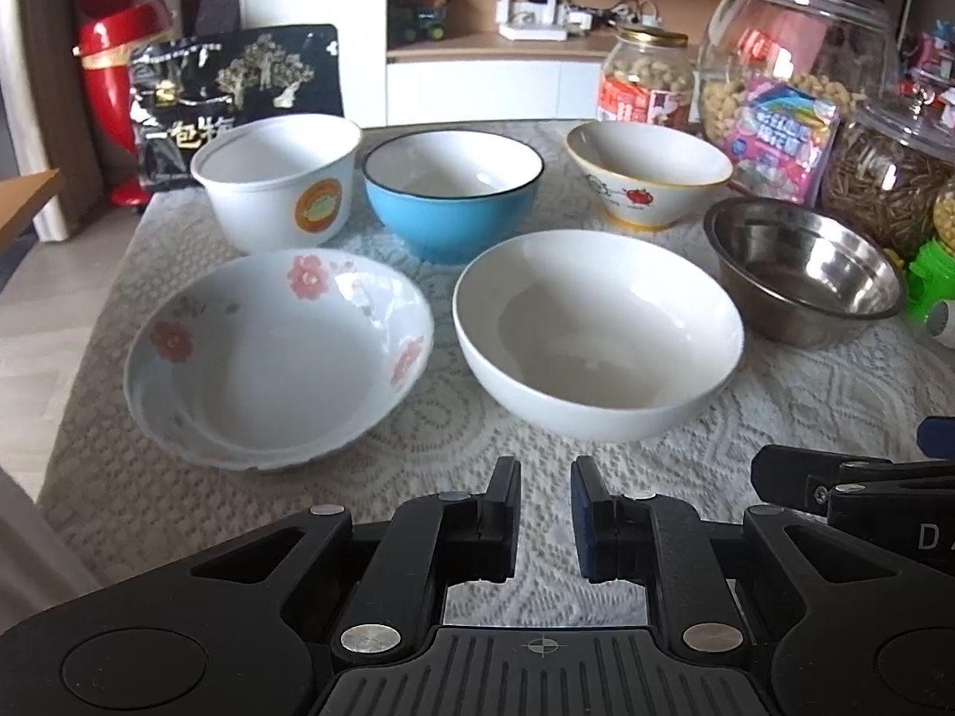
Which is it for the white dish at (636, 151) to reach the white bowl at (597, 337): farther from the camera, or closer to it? Closer.
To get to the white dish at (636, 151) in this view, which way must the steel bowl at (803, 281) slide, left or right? Left.
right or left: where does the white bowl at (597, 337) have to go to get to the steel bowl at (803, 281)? Right.
